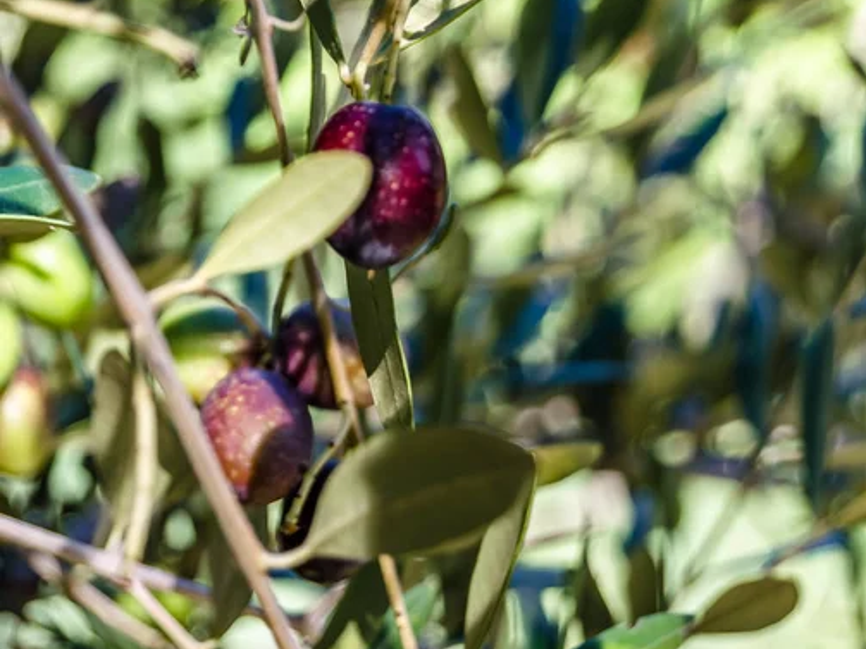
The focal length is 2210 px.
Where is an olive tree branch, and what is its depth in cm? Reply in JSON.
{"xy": [286, 154], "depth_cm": 26.5}
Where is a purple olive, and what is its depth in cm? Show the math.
Location: (391, 185)
Edge pixels: (383, 104), (393, 264)
Size in pixels = √((393 - 383)² + (264 - 104)²) = 160 px
Physical size ≈ 1.9 cm
Distance = focal length · physical size / size in pixels = 2210 · 1.9 / 160 = 26.2 cm
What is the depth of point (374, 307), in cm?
26.4
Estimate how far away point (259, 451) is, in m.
0.289
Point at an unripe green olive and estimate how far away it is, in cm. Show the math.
Location: (205, 345)
Edge pixels: (198, 302), (212, 388)
Size in pixels = √((212 - 198)² + (388 - 302)²) = 87 px
Physical size ≈ 1.4 cm
Distance = focal length · physical size / size in pixels = 2210 · 1.4 / 87 = 35.6 cm
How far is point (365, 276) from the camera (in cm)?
26.6
